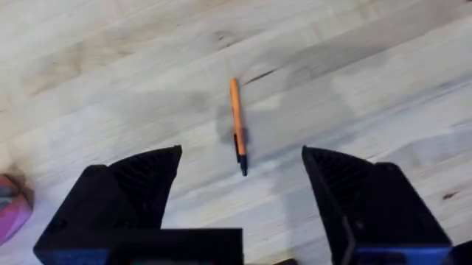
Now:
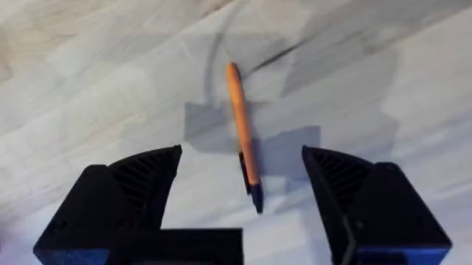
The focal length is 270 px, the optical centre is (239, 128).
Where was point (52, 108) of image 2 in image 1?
[105, 99]
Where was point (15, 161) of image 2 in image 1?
[66, 137]
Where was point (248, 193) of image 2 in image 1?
[238, 161]
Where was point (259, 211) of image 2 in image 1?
[245, 175]
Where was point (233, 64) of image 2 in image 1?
[234, 78]
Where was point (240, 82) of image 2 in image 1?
[237, 90]
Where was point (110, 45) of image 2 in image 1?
[156, 61]
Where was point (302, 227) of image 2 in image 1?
[272, 190]
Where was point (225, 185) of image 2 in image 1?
[221, 158]
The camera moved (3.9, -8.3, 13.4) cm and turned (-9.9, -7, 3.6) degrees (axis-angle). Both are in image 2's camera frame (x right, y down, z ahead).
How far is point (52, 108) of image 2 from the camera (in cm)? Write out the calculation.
Same point in image 1: (105, 99)
Lens distortion: small
Without the rotation = (105, 99) rotated by (9.9, 7, -3.6) degrees = (138, 61)
Disparity in x = 138 − 52 = 86 px
Pixels from centre = 138 − 239 = -101 px
Depth = (focal length × move right − pixels from centre × move ahead) ÷ disparity = (270 × 3.9 − (-101) × 13.4) ÷ 86 = (1053 − (-1353.4)) ÷ 86 = 2406.4 ÷ 86 = 28.0 cm
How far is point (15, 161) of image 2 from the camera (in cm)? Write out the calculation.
Same point in image 1: (66, 137)
Lens distortion: small
Without the rotation = (66, 137) rotated by (9.9, 7, -3.6) degrees = (108, 100)
Disparity in x = 108 − 15 = 93 px
Pixels from centre = 108 − 239 = -131 px
Depth = (focal length × move right − pixels from centre × move ahead) ÷ disparity = (270 × 3.9 − (-131) × 13.4) ÷ 93 = (1053 − (-1755.4)) ÷ 93 = 2808.4 ÷ 93 = 30.2 cm
